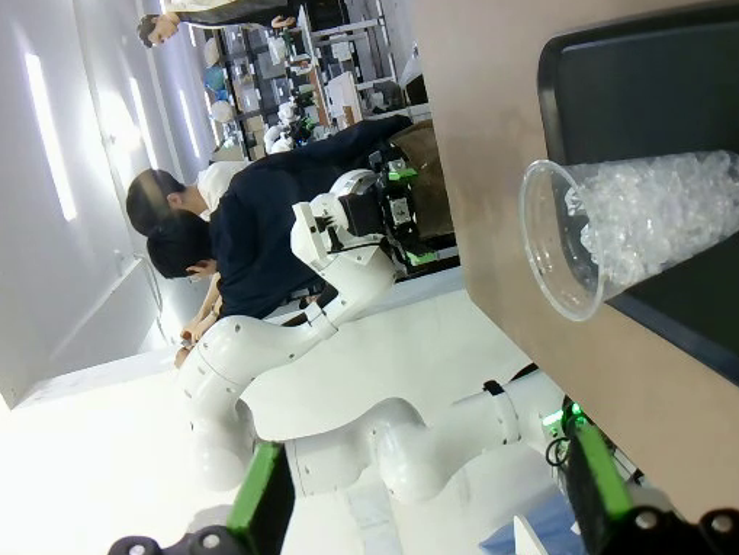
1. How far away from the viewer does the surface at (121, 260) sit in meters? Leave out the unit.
3.73
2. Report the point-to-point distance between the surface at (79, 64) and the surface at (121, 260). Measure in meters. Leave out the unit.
1.63
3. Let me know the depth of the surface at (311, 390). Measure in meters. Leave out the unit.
1.90
